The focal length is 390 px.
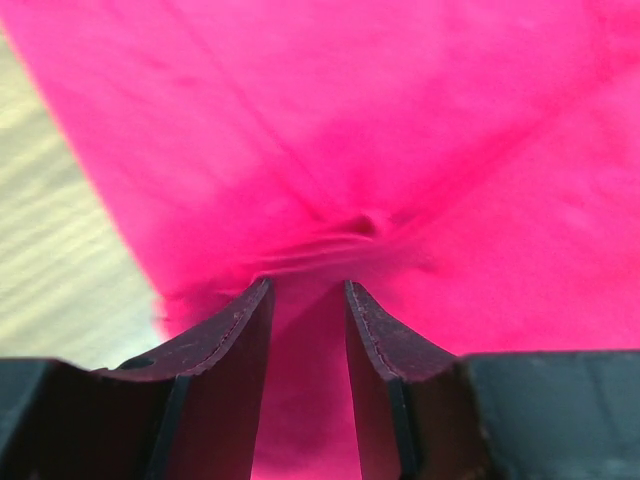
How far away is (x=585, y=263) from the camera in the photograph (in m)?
0.167

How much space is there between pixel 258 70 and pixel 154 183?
2.52 inches

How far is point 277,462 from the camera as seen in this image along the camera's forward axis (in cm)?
15.8

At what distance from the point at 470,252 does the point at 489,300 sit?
21mm

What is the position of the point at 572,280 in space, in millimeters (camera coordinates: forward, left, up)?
(167, -107, -15)

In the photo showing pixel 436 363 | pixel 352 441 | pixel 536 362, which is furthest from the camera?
pixel 352 441

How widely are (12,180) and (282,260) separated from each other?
0.117 m

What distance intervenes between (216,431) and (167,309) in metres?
0.096

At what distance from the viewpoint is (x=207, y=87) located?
16.2 cm

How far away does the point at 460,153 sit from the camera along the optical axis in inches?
6.43

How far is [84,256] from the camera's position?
161mm

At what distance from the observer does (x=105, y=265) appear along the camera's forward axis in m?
0.162

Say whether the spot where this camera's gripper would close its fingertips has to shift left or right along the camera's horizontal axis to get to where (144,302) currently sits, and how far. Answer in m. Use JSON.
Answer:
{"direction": "left", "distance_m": 0.068}

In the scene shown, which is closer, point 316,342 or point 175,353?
point 175,353

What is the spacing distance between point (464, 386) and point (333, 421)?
0.134 meters

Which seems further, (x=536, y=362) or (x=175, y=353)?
(x=175, y=353)

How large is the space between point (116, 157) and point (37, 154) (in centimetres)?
3.3

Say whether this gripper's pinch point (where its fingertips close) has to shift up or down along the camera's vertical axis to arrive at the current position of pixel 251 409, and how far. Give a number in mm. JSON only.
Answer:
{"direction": "down", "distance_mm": 30}

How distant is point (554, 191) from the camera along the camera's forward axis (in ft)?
0.549

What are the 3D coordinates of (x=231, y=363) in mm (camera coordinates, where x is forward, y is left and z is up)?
(86, 20, -26)

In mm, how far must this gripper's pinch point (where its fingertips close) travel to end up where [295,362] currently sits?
32

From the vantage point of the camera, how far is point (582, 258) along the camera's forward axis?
0.549 feet

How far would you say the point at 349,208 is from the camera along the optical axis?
16.1 centimetres

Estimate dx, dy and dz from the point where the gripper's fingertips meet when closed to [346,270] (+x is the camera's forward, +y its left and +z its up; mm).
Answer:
(9, -15, 6)

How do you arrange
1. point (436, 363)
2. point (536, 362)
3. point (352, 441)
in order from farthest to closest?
point (352, 441) → point (436, 363) → point (536, 362)

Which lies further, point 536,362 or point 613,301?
point 613,301

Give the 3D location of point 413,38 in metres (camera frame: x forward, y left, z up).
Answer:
(0.165, -0.039, 0.088)
